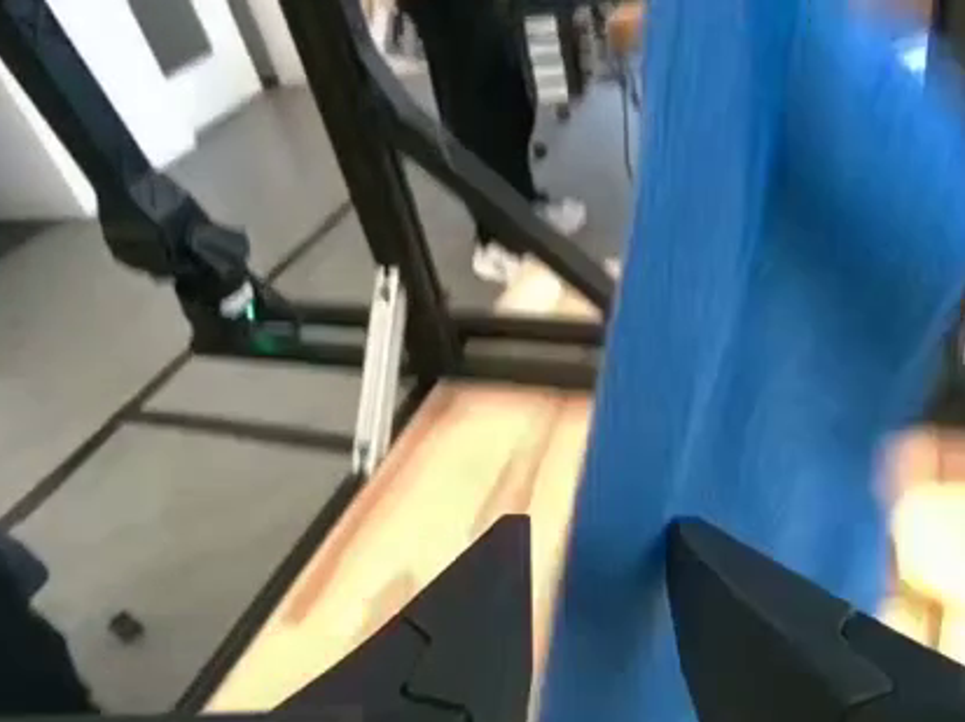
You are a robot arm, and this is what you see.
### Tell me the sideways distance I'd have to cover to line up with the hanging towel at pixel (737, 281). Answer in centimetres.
right 1.3

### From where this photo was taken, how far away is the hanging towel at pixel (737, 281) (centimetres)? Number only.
9.4

